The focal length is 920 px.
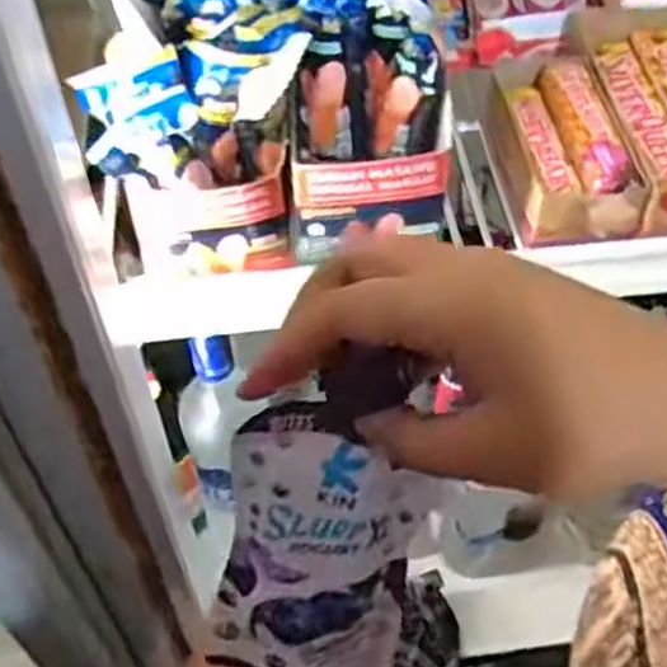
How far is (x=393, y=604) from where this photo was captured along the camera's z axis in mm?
378

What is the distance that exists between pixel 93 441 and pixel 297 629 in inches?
6.49

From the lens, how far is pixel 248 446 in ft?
1.12

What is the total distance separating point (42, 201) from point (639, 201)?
0.36 m

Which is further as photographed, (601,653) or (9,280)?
(601,653)

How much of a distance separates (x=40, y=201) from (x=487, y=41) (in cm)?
42.4

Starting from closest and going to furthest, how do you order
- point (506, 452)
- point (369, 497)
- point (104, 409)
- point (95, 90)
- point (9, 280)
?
1. point (506, 452)
2. point (369, 497)
3. point (9, 280)
4. point (104, 409)
5. point (95, 90)

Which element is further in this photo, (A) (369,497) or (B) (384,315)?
(A) (369,497)

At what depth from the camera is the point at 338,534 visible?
0.35 m

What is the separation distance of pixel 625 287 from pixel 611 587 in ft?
0.64

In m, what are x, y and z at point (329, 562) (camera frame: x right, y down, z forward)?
(-0.001, 0.087, 0.357)

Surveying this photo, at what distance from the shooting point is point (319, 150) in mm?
590

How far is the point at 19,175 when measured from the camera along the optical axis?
1.105ft

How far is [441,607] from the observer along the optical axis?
2.543ft

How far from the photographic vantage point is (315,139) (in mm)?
583

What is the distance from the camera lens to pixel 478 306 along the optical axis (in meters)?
0.27

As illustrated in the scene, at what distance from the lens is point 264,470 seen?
1.127ft

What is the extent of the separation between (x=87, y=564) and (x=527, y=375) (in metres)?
0.39

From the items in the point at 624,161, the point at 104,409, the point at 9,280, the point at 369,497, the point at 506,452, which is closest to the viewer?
the point at 506,452

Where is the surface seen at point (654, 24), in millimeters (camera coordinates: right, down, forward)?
(234, -225, 664)

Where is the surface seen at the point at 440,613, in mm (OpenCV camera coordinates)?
(88, 230, 770)

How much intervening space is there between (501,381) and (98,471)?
29.6cm

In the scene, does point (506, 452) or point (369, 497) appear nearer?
point (506, 452)
